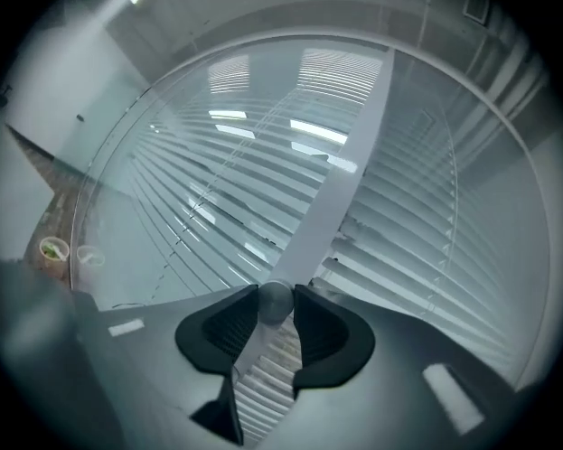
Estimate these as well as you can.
Q: Say the depth of the small round grey knob @ [276, 298]. Answer in inches. Answer in a sentence.
A: The small round grey knob @ [276, 298] appears at a camera distance of 4.4 inches.
Q: Work out which of the spot at pixel [205, 136] and the spot at pixel [394, 288] is closer to the camera. Answer in a sentence.
A: The spot at pixel [205, 136] and the spot at pixel [394, 288] differ in depth, and the closer of them is the spot at pixel [394, 288].
Q: The spot at pixel [374, 119] — depth, in inches? Answer in a sentence.
A: In camera coordinates, the spot at pixel [374, 119] has a depth of 5.2 inches.
Q: Find the depth of the spot at pixel [179, 140]. Answer in inches. Answer in a sentence.
A: The distance from the camera to the spot at pixel [179, 140] comes out to 9.9 inches.
Q: Estimate, in the real 3D scene, the distance from the spot at pixel [398, 212] to the small round grey knob @ [276, 298]. Answer in inches. Answer in a sentence.
A: From the spot at pixel [398, 212] to the small round grey knob @ [276, 298] it is 5.9 inches.
Q: camera to the spot at pixel [398, 212] distance pls
Answer in inches. Answer in a sentence.
A: From the lens, the spot at pixel [398, 212] is about 4.7 inches away.
Q: Please tell me the depth of the spot at pixel [389, 264] as seen from the camera. Answer in inches. Answer in a sentence.
A: From the viewpoint of this photo, the spot at pixel [389, 264] is 4.3 inches away.
Q: What is the depth value of the spot at pixel [238, 128], in inches? Answer in a sentence.
A: The camera sees the spot at pixel [238, 128] at a depth of 8.4 inches.
